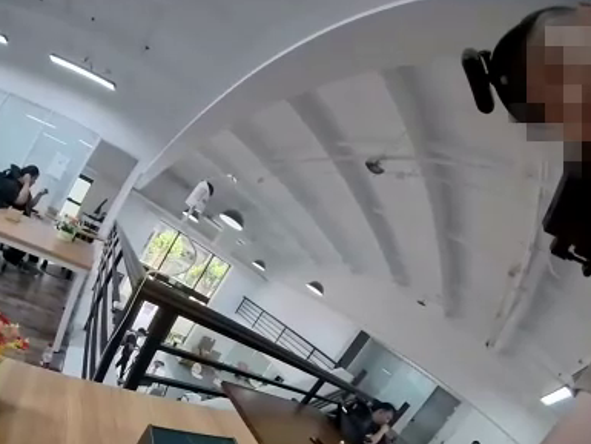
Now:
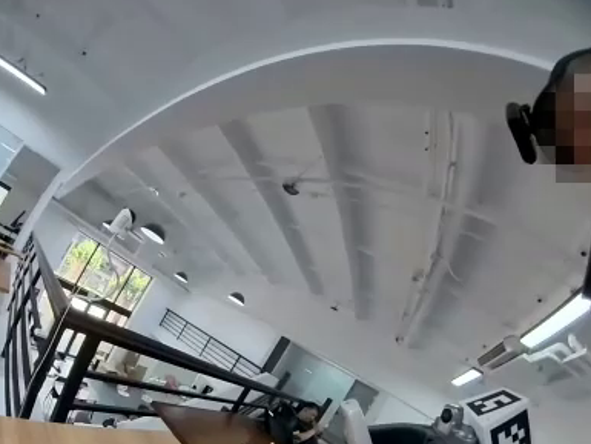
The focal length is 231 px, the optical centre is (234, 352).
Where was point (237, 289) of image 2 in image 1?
[316, 278]
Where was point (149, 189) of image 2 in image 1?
[227, 176]
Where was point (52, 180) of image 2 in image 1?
[132, 171]
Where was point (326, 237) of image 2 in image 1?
[413, 222]
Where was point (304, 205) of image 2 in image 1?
[389, 186]
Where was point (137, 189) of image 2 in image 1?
[214, 177]
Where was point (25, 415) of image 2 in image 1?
[96, 381]
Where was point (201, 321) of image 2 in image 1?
[278, 311]
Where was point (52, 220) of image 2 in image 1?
[134, 209]
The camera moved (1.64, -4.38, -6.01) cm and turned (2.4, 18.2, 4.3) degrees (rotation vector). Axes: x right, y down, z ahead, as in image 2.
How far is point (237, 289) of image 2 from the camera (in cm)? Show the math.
In image 1: (316, 278)
Lens distortion: small
Without the rotation = (316, 278) rotated by (-2.4, -18.2, -4.3) degrees = (234, 289)
Parallax in x = 234 − 237 = -3 px, too small to triangulate
Estimated depth ≈ 632.9 cm
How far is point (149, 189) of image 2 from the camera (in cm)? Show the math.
In image 1: (227, 176)
Lens distortion: too large to triangulate
Estimated depth ≈ 429.2 cm
